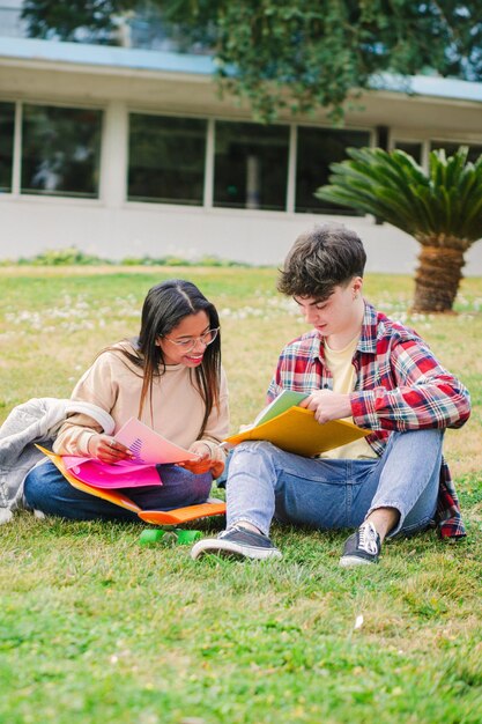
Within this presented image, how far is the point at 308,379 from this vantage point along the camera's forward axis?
13.8 feet

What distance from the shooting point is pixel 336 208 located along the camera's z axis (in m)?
18.3

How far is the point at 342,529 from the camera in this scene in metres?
4.22

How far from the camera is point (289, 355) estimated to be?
427cm

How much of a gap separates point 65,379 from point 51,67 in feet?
30.8

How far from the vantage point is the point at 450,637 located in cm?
301

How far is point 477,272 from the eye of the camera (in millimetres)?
18000

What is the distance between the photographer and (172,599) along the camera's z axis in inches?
123

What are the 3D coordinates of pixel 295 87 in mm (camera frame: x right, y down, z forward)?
(823, -4158, 15969)

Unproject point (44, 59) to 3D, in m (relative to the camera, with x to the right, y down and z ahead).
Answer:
(-2.90, -4.47, 15.58)

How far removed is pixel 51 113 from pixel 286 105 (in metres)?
3.82

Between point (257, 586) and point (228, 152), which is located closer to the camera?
point (257, 586)

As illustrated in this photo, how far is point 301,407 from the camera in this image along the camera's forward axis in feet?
12.4

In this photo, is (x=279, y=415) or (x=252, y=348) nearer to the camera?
(x=279, y=415)

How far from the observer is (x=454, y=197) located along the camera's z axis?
10406mm

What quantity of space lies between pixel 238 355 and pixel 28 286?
434 cm

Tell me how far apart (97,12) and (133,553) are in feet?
68.3

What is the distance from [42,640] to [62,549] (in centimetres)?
103

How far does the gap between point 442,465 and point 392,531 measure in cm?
42

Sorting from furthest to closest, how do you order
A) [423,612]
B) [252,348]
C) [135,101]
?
[135,101]
[252,348]
[423,612]

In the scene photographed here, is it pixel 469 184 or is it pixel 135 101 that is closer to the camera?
pixel 469 184

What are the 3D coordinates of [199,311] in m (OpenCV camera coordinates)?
(-0.16, -0.19, 4.06)

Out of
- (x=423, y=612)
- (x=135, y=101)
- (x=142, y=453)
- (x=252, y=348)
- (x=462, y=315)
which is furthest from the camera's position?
(x=135, y=101)
